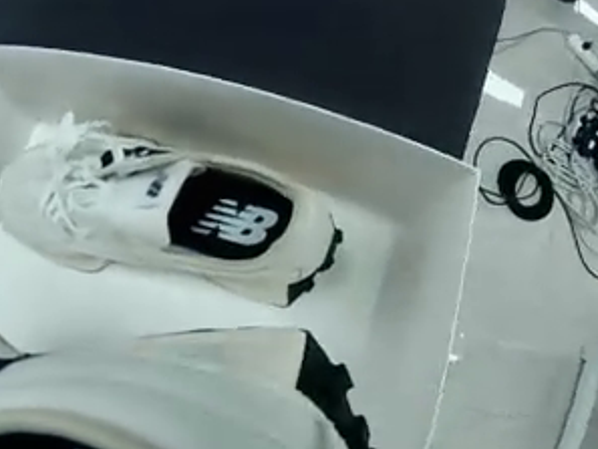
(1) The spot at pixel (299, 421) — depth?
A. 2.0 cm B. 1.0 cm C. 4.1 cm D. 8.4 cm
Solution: D
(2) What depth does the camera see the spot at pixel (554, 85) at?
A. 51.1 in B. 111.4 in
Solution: A
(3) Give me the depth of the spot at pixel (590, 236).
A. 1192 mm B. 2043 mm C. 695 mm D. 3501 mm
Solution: A
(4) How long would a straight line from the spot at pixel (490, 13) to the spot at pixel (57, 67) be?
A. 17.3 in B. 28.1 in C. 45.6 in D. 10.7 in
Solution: A
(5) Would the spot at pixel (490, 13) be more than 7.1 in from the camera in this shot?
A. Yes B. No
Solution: A
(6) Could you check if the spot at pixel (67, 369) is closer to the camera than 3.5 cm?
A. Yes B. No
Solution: B
